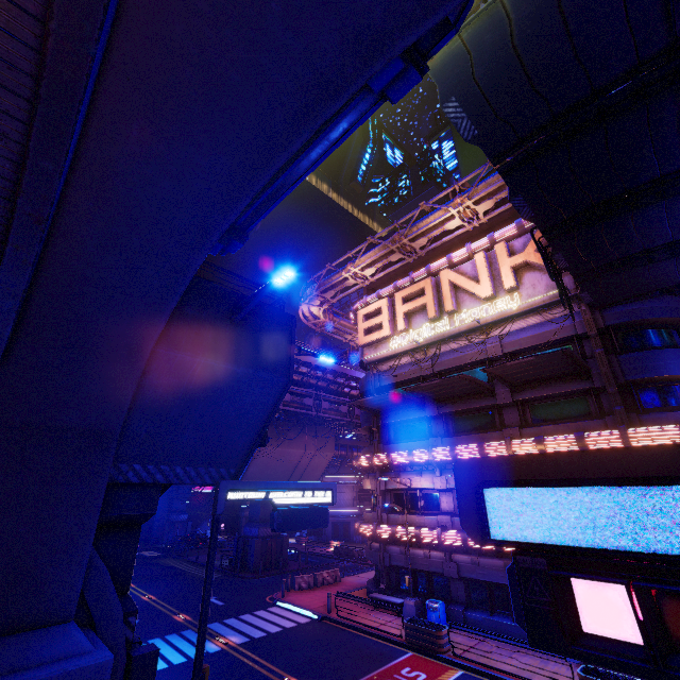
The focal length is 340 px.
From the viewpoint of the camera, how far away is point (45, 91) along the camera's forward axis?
3902 mm

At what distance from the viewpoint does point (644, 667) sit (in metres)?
2.60

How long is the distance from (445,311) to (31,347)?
70.0 feet

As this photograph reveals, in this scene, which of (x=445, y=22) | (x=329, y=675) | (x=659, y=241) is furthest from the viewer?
(x=329, y=675)

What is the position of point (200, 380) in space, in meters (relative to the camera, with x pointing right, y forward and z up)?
(-4.40, 10.70, -1.29)

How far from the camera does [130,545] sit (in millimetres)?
11008

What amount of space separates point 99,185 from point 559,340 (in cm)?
2179

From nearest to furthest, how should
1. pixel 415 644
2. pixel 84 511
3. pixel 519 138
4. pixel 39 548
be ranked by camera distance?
pixel 39 548
pixel 84 511
pixel 519 138
pixel 415 644

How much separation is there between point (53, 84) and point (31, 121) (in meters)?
0.70

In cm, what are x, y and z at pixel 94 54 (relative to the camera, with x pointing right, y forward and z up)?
(-259, 358, 301)

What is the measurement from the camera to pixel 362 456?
26.5 metres

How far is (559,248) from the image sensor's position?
13477 mm

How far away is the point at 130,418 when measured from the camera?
1009cm

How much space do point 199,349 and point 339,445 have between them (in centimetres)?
3480

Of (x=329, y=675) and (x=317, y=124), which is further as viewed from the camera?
(x=329, y=675)

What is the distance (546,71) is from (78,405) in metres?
13.4

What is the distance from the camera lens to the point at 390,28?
3822 millimetres

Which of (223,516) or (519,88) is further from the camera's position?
(223,516)

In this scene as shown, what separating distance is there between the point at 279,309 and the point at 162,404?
5.68 metres

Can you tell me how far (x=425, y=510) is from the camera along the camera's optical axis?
2289 cm

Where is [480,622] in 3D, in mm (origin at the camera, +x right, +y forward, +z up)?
(7570, 18281, -15168)

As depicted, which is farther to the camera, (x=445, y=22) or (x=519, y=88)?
(x=519, y=88)

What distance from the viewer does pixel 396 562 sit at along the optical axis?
74.3 ft
